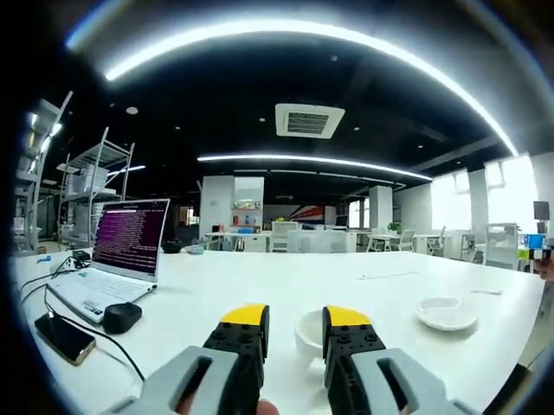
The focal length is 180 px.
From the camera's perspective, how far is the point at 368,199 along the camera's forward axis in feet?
19.79

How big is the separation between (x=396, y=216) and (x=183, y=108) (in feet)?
23.97

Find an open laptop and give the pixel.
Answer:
(121,254)

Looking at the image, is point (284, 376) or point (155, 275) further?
point (155, 275)

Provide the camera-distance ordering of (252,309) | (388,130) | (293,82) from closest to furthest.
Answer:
(252,309)
(293,82)
(388,130)

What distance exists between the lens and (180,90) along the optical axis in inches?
61.59

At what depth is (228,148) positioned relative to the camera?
3.50 m

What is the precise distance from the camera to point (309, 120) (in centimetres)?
235.5

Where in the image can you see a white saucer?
[447, 314]

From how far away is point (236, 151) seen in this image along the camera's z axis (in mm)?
3701

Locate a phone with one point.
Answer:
(65,339)

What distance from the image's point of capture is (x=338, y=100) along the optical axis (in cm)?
202.0

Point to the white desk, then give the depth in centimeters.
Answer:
(260, 280), 56.3 centimeters

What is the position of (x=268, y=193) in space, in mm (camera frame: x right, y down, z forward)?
(-679, -954, 5505)

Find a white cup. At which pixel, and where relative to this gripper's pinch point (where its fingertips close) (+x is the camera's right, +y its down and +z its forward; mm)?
(309, 332), offset (27, 95, 91)

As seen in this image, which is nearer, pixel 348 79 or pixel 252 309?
pixel 252 309

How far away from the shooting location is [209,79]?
150.6 centimetres

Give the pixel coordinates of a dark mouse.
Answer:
(123, 317)

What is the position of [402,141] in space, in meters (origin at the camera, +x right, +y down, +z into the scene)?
(2.206, -1.641, 2.837)

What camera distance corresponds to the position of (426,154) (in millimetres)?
3145

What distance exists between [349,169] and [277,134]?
8.726ft

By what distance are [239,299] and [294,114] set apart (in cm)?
249.4

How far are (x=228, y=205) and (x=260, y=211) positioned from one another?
5.558 feet
